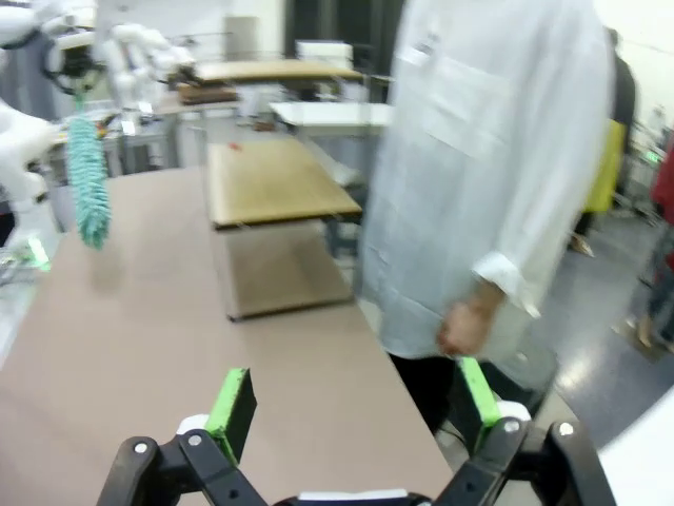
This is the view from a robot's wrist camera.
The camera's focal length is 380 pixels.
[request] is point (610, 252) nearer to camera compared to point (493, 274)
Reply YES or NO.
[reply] NO
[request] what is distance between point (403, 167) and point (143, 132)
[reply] About 2.106 metres
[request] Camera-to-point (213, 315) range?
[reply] About 0.562 metres
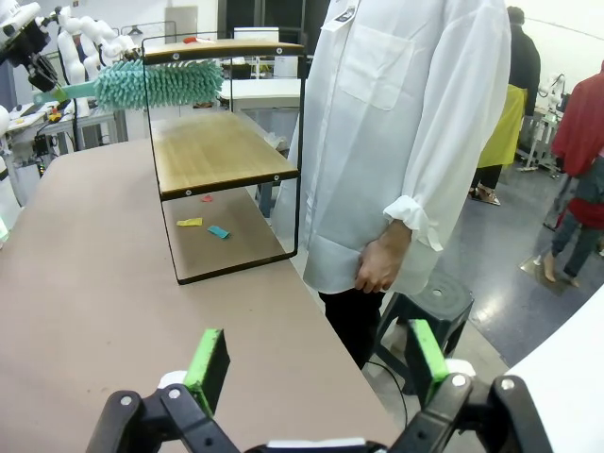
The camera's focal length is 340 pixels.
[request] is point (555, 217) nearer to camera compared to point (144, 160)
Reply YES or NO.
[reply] NO
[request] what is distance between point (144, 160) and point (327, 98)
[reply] About 0.615 metres
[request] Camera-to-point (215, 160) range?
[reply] About 0.515 metres
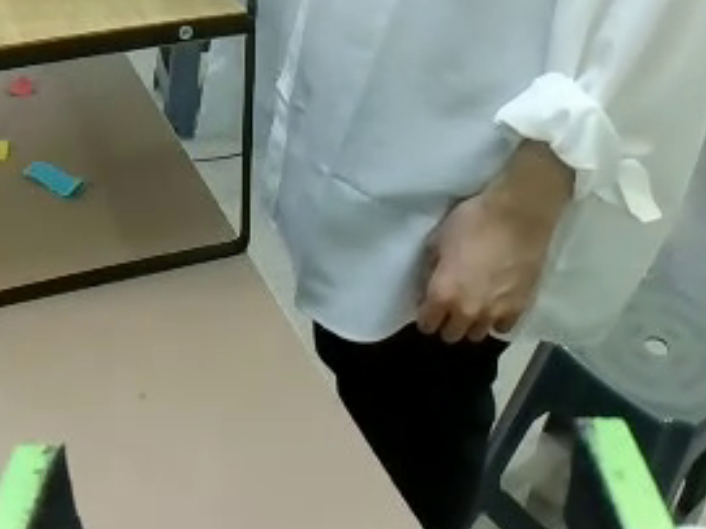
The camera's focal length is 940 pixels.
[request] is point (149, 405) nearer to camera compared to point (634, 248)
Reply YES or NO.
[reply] YES
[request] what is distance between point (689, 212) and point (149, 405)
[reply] About 1.959 metres
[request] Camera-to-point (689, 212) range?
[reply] About 2.193 metres
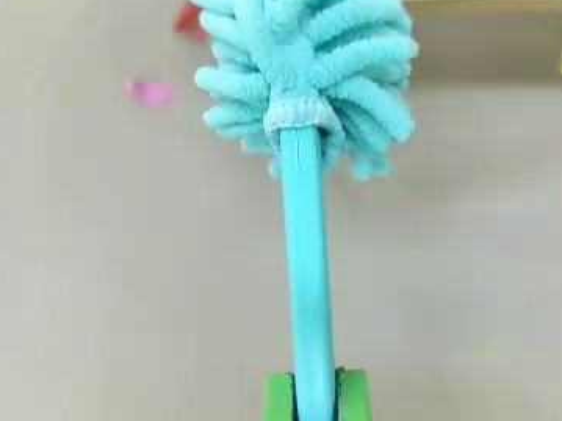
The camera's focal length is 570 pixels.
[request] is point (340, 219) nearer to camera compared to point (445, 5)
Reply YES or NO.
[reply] NO
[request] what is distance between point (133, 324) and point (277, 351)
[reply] About 0.131 metres
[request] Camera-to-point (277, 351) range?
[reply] About 0.435 metres
